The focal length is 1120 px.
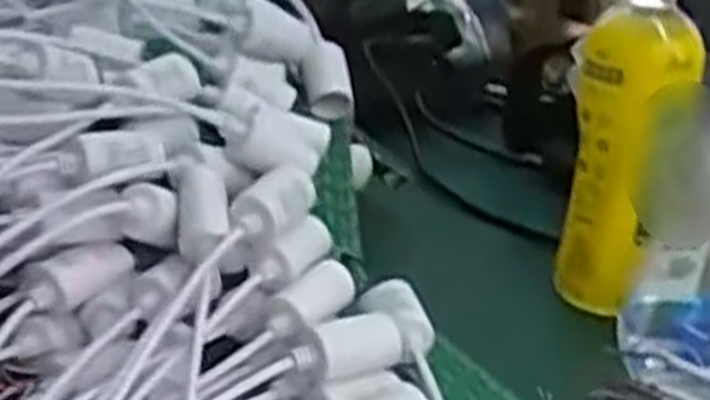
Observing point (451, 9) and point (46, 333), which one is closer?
point (46, 333)

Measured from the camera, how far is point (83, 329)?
56.2 centimetres

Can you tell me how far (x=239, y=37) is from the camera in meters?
0.668

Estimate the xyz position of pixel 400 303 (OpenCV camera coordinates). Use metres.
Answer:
(0.023, 0.052, 0.557)

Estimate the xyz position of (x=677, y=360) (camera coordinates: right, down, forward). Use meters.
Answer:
(0.157, 0.078, 0.550)

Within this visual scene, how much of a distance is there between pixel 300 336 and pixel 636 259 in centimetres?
20.2

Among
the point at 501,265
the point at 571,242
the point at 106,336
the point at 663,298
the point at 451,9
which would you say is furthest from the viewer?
the point at 451,9

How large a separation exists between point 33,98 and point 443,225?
0.981ft

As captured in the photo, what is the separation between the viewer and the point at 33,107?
1.954 ft

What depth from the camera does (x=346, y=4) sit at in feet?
3.285

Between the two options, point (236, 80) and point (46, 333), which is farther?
point (236, 80)

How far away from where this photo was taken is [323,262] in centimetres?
57.3

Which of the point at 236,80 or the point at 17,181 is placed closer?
the point at 17,181

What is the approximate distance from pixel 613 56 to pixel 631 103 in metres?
0.027

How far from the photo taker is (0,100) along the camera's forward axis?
58.8 cm

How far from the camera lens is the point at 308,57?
69.1cm

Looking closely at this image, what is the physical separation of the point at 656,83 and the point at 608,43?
3.3 cm

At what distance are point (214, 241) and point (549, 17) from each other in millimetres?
640

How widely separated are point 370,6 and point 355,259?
1.546 feet

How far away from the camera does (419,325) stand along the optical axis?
0.554 meters

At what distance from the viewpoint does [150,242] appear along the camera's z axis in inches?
22.04

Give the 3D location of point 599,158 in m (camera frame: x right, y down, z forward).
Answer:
(0.134, -0.023, 0.617)

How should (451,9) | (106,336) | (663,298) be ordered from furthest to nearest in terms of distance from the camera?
1. (451,9)
2. (663,298)
3. (106,336)
